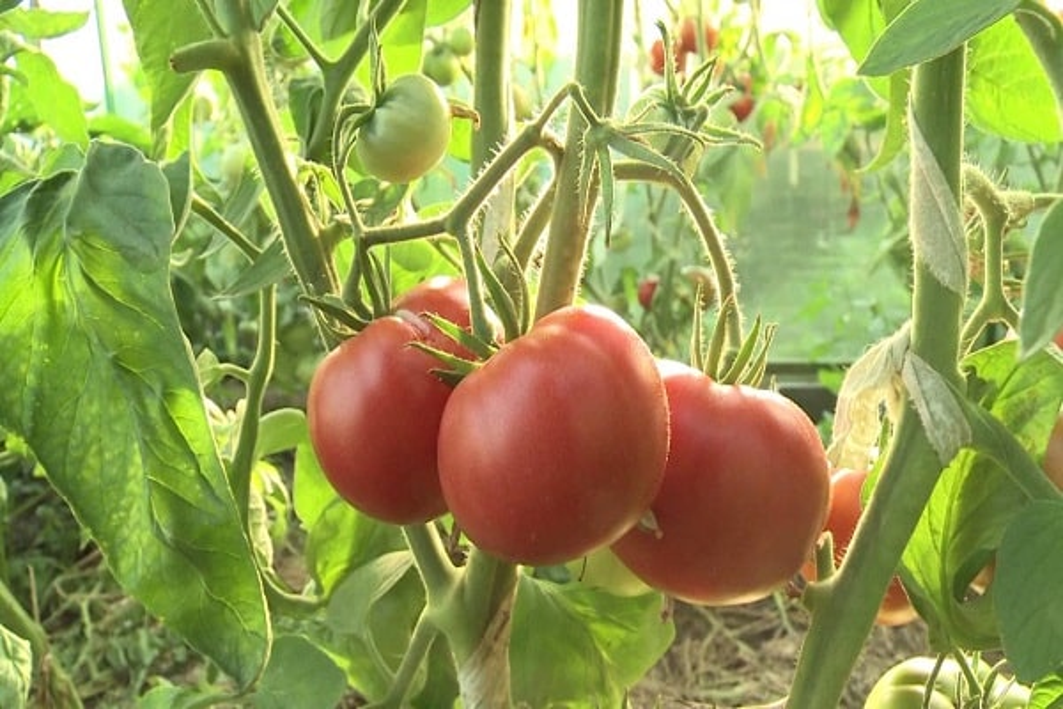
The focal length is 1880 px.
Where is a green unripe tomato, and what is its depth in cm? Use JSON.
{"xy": [404, 130], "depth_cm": 61.0}
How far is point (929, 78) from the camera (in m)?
0.58
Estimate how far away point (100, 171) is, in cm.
53.4
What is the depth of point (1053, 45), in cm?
56.5
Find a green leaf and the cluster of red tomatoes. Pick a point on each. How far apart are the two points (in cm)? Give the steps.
Green leaf: pixel (581, 644), depth ~ 76.6 cm
Cluster of red tomatoes: pixel (573, 449), depth ~ 54.1 cm
Difference across the image ~ 9.1 cm
Depth difference = 76.6 - 54.1 = 22.5 cm
Total distance = sqrt(difference across the image**2 + depth difference**2) = sqrt(9.1**2 + 22.5**2) = 24.3 cm
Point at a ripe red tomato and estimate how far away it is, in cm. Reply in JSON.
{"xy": [555, 440], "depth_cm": 54.2}
